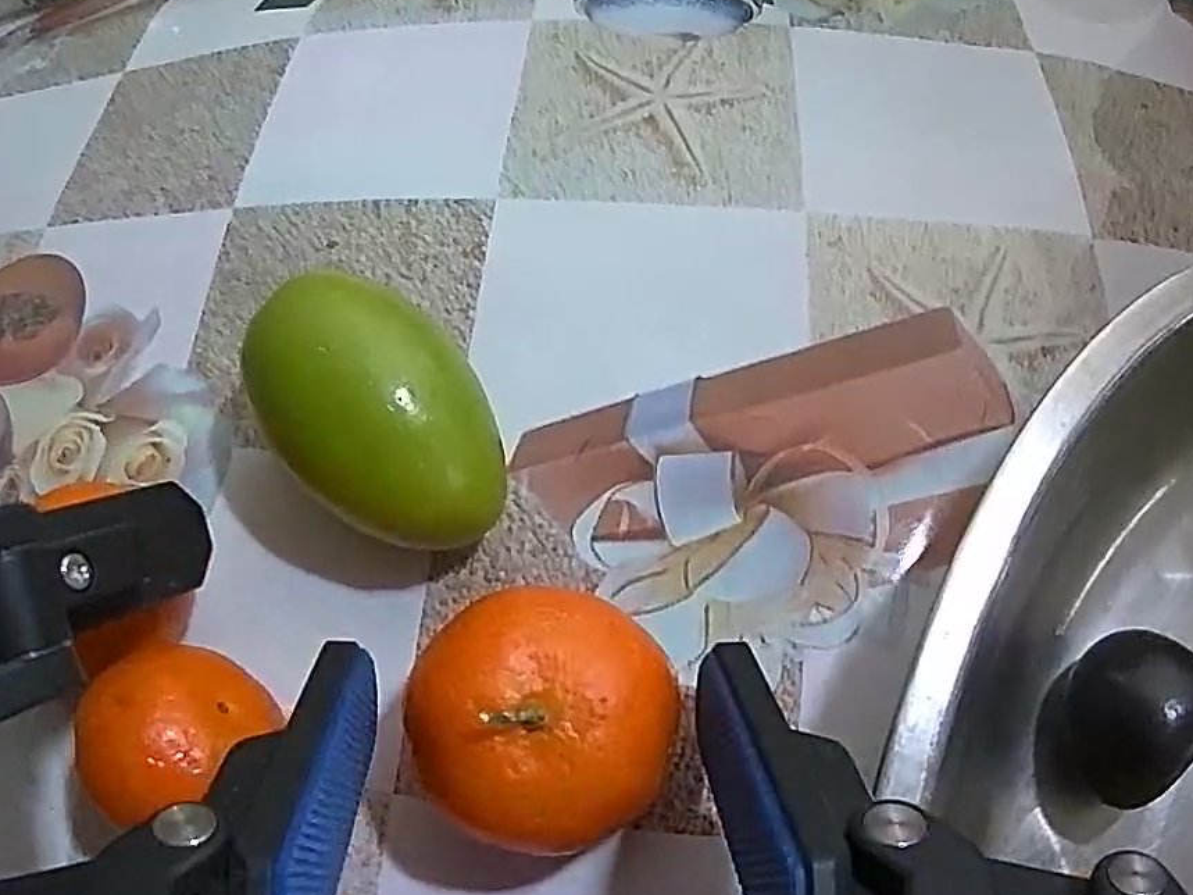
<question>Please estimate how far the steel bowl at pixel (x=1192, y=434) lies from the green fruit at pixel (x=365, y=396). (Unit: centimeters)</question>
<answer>14.7 cm</answer>
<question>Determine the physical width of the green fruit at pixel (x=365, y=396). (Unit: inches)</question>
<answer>1.3 in</answer>
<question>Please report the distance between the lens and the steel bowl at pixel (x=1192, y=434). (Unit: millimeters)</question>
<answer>121 mm</answer>
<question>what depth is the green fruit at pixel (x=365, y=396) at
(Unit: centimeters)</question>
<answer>13.1 cm</answer>
